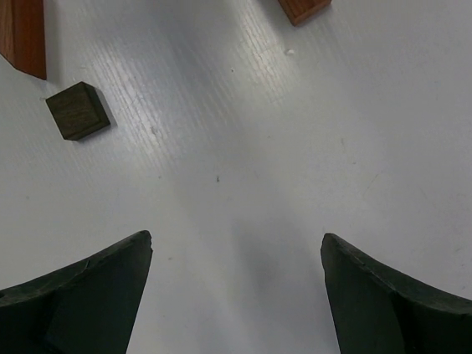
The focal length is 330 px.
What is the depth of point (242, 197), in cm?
23.4
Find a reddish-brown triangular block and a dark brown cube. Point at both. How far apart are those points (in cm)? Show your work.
Reddish-brown triangular block: at (12, 24), depth ≈ 20.0 cm
Dark brown cube: at (77, 110), depth ≈ 21.9 cm
Difference in the image plane ≈ 5.7 cm
Depth difference = 21.9 - 20.0 = 1.9 cm
Total distance = √(difference in the image plane² + depth difference²) = √(5.7² + 1.9²) = 6.0 cm
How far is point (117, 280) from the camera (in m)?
0.112
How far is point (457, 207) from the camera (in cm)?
22.7
